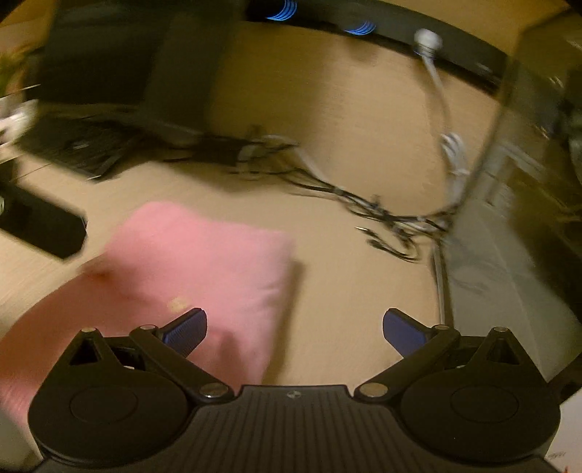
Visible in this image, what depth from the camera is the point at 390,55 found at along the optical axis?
0.348m

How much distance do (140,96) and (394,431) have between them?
0.452 metres

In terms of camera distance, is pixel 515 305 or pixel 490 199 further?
pixel 490 199

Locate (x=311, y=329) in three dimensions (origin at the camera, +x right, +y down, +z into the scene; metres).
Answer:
(0.016, 0.080, 0.263)

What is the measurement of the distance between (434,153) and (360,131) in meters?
0.137

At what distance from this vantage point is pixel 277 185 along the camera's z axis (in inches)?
18.61

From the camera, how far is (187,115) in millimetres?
308

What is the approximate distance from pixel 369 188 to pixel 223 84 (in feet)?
1.162

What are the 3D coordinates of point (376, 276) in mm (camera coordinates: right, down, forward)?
(106, 37, 348)

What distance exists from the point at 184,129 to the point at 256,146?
14.0 cm

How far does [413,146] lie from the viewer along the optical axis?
416 millimetres

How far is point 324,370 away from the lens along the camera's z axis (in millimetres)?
229

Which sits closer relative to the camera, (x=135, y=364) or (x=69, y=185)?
(x=135, y=364)

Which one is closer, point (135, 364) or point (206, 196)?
point (135, 364)

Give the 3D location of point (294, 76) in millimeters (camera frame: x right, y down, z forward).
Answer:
(-1, -306, 418)

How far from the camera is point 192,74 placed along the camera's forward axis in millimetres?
279

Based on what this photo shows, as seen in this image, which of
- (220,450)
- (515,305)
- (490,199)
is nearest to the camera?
(220,450)

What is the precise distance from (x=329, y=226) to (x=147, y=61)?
1.247 ft

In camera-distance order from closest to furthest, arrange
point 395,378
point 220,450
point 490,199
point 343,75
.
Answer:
point 220,450, point 395,378, point 490,199, point 343,75

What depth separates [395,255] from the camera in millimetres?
396

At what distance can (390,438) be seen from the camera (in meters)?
0.042

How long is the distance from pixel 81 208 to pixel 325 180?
15.85 inches

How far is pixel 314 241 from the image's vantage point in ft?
1.226
